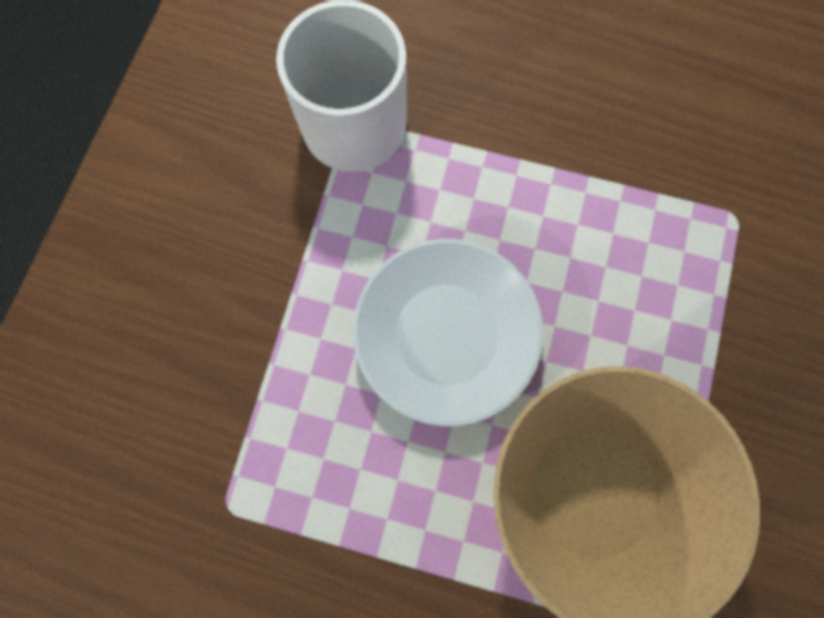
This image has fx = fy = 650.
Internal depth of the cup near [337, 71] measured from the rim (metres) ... 0.093
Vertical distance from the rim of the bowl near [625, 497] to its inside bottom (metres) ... 0.077
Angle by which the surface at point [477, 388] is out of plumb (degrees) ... 58
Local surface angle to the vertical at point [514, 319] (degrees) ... 54
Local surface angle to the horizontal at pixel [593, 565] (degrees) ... 62
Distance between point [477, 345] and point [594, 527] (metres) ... 0.160
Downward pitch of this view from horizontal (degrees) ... 77
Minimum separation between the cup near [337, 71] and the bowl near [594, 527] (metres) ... 0.226
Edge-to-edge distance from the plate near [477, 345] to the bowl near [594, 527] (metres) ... 0.025
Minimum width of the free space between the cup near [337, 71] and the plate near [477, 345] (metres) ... 0.083
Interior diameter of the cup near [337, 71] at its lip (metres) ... 0.083
